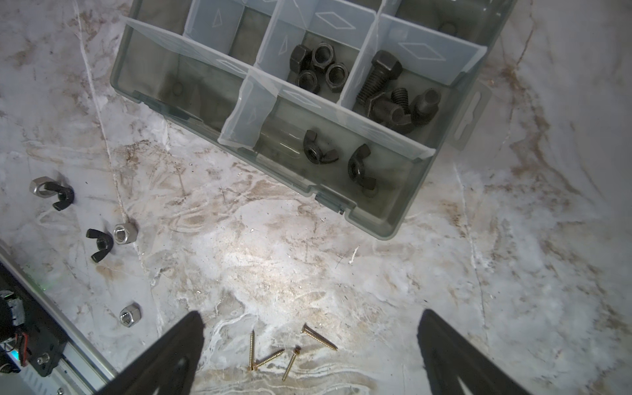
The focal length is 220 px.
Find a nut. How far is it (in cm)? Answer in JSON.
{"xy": [126, 232], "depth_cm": 26.9}
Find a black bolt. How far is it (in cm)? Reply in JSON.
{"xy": [387, 69], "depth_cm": 18.0}
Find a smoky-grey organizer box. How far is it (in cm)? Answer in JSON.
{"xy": [222, 95], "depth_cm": 24.3}
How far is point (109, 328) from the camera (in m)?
0.297
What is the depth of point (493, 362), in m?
0.192
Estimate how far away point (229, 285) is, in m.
0.251
